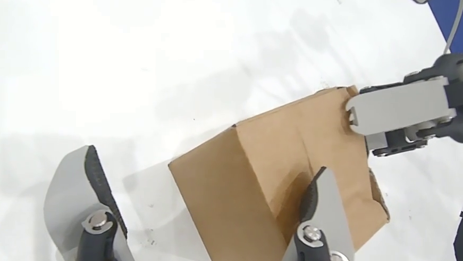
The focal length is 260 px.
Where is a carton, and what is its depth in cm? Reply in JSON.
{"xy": [239, 193], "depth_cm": 11.8}
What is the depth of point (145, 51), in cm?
17.7
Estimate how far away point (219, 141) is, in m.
0.115
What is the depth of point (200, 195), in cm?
15.2
